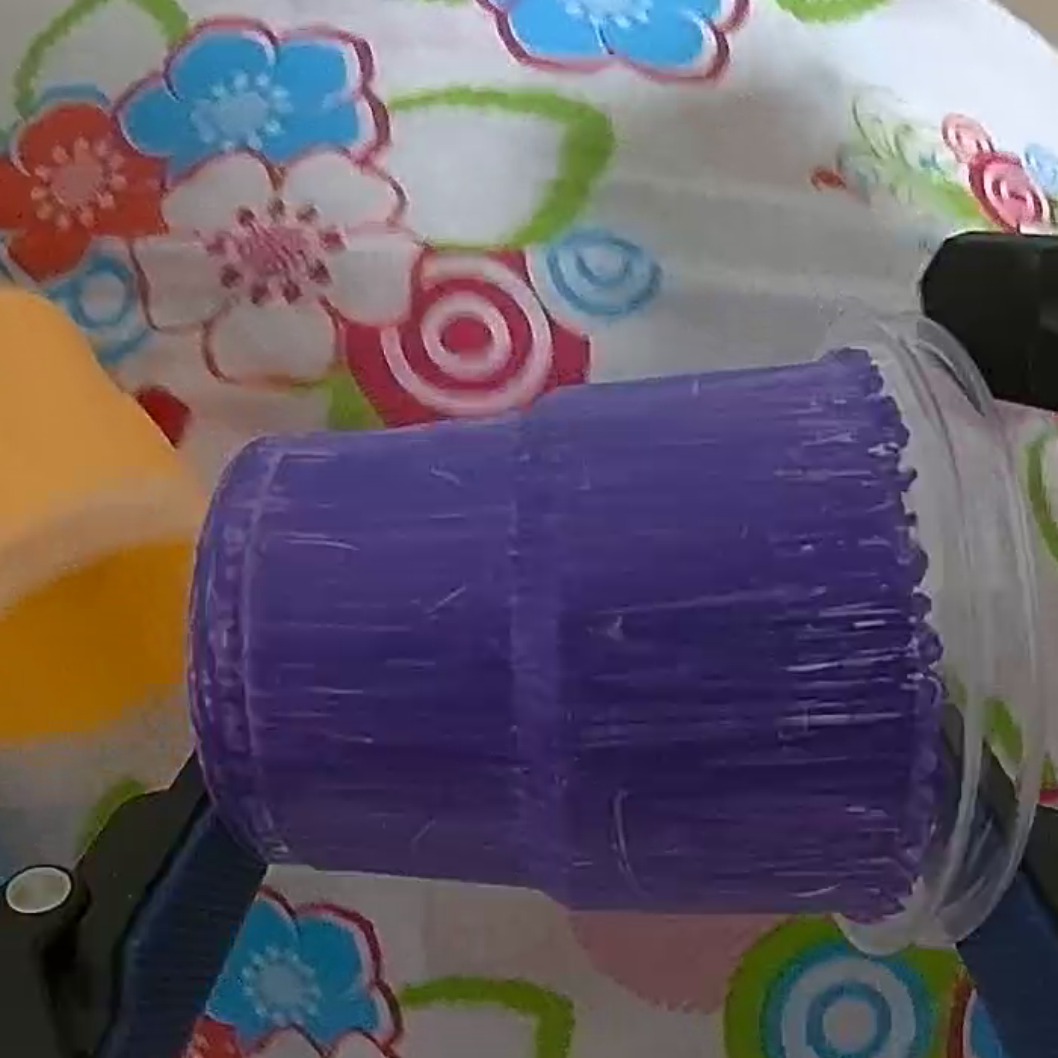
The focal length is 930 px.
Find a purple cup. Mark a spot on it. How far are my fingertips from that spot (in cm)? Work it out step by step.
Where the fingertips would meet: at (586, 696), depth ≈ 13.1 cm
Purple cup: at (582, 658), depth ≈ 7.8 cm
Ahead = object depth - fingertip depth = 7.8 - 13.1 = -5.3 cm
Right of the fingertips ≈ 0.0 cm
Down from the fingertips ≈ -1.7 cm
Straight-line distance = √(ahead² + right² + down²) = √((-5.3)² + 0.0² + (-1.7)²) = 5.6 cm
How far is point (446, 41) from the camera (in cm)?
24.6
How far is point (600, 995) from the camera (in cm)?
16.3
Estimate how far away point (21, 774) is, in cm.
16.3
